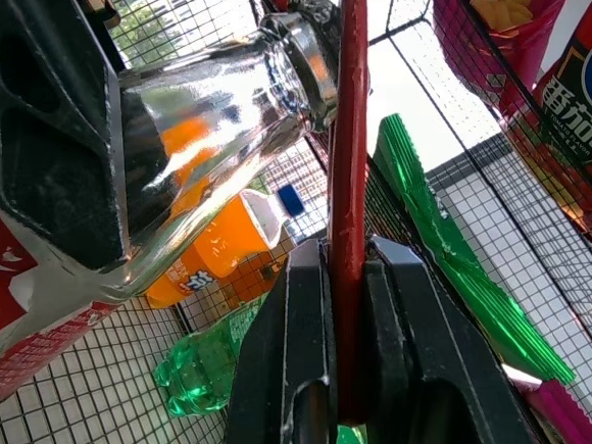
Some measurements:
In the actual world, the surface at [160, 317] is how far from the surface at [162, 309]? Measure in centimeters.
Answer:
Approx. 0.9 centimeters
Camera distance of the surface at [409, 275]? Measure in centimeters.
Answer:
Approx. 7.2 centimeters
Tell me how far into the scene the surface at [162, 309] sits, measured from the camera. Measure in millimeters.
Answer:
Approx. 356 millimeters
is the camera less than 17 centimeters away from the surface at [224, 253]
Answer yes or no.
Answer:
No
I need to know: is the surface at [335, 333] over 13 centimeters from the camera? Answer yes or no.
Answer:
No
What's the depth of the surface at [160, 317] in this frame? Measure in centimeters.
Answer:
Approx. 34.9 centimeters
